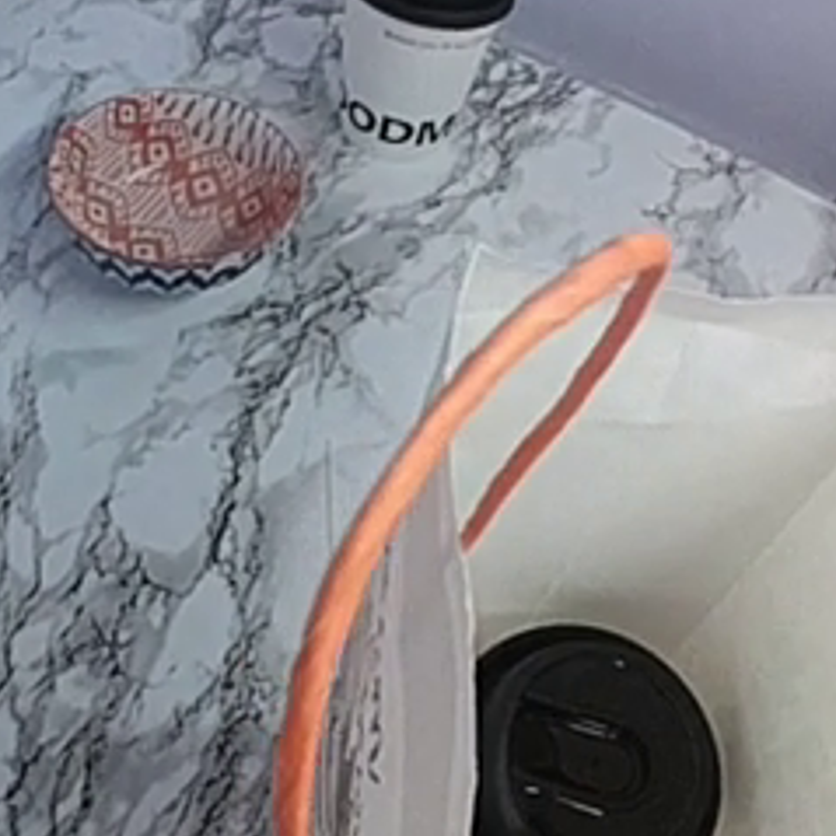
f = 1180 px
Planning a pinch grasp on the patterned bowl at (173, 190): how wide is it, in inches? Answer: It's about 4.6 in across.
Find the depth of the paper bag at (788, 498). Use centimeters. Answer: 29.0 cm from the camera.
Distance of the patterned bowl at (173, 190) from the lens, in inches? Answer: Maybe 22.8 in.
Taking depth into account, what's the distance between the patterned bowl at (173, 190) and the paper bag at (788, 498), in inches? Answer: About 14.7 in apart.
